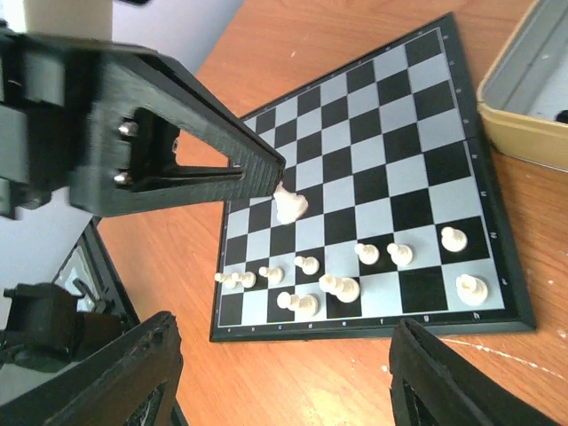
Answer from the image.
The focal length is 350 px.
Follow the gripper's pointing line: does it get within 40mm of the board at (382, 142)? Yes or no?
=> no
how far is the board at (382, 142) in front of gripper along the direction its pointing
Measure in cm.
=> 24cm from the fingertips.
